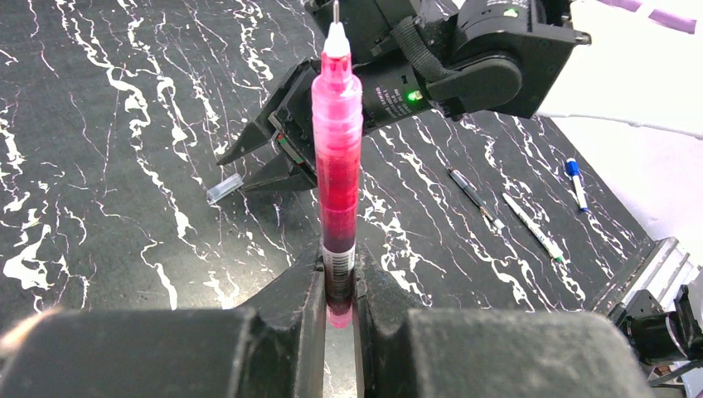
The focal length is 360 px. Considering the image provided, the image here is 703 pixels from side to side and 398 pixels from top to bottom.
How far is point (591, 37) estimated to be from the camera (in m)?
0.210

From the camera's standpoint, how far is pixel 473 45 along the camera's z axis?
216 millimetres

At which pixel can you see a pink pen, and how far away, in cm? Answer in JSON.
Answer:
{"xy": [336, 157], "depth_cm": 7.6}

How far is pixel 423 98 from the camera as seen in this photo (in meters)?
0.263

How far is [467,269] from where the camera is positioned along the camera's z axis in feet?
1.547

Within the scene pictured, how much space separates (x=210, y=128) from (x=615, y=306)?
63.8 centimetres

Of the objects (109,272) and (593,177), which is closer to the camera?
(109,272)

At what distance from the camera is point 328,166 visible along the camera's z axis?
7.9 cm

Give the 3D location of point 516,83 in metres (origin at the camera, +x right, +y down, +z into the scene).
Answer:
(0.104, -0.072, 0.214)

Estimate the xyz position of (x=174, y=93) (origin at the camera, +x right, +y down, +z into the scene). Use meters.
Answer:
(-0.204, -0.131, 0.427)

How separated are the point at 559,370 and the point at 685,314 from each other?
58.8 cm

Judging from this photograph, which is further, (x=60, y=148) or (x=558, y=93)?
(x=60, y=148)

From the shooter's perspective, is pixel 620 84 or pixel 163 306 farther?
pixel 163 306

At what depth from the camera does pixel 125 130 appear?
383 millimetres

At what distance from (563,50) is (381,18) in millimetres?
109

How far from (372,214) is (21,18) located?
458mm

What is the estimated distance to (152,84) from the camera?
421 millimetres

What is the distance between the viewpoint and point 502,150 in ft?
2.028
